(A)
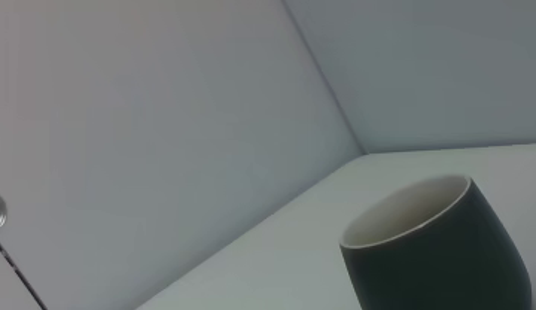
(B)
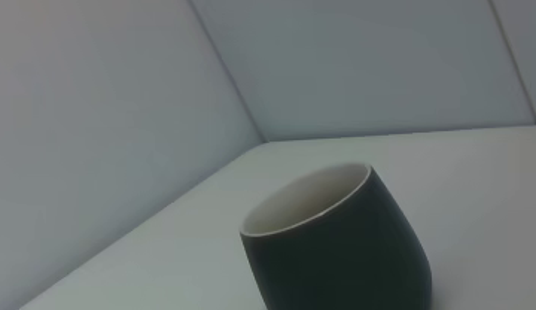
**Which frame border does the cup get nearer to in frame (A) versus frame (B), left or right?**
right

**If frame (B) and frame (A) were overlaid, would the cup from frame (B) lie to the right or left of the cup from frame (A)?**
left

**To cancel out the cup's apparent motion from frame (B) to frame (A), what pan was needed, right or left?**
right

